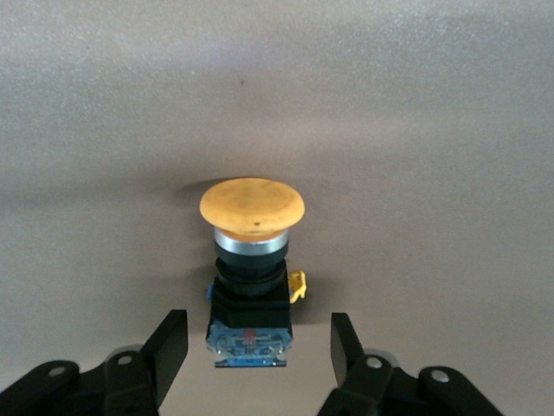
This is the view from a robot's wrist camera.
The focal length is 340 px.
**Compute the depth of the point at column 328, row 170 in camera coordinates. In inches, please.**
5.5

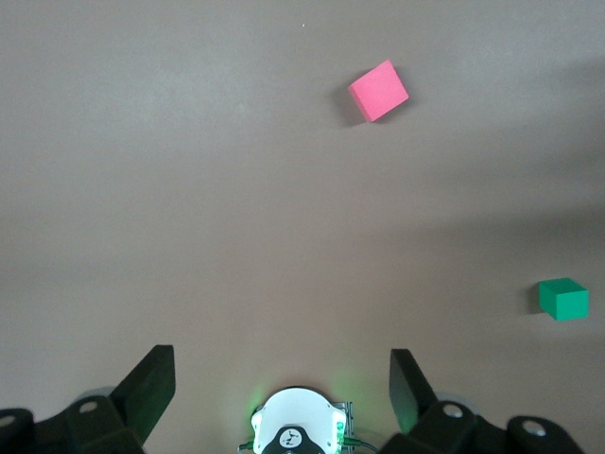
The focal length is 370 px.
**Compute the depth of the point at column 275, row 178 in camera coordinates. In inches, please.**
23.8

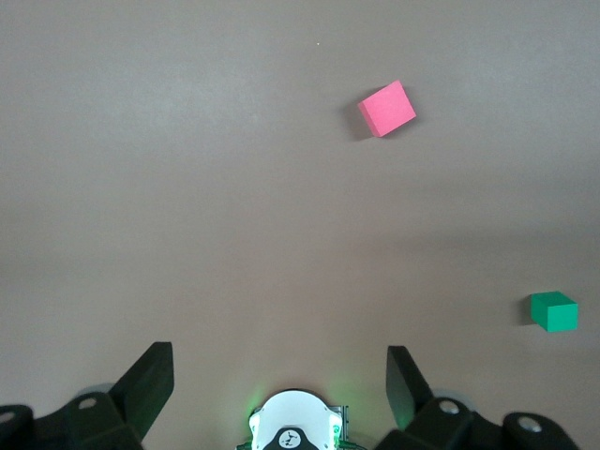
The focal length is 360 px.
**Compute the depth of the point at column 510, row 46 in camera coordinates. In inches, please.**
21.9

